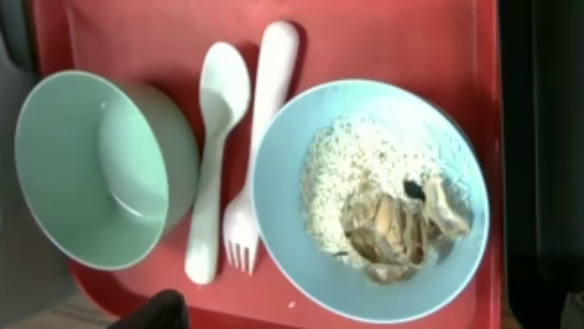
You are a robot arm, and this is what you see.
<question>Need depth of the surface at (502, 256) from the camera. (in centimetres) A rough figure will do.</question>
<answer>approximately 29 cm</answer>
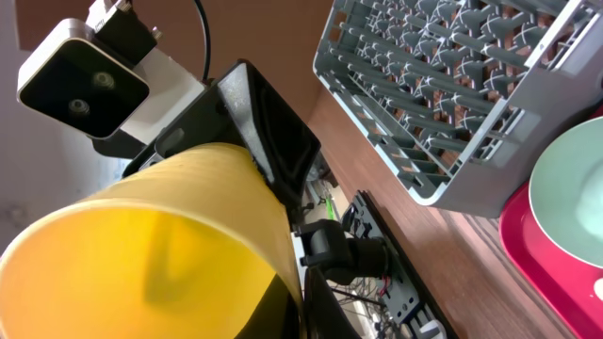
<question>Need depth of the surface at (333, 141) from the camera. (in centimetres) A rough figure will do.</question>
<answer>approximately 78 cm</answer>
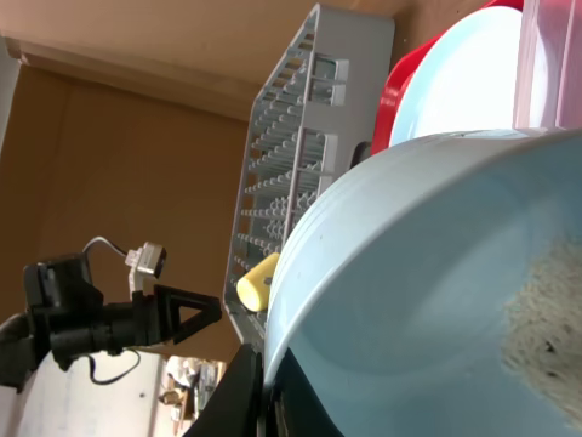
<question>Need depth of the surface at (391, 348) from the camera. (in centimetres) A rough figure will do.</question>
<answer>approximately 13 cm</answer>
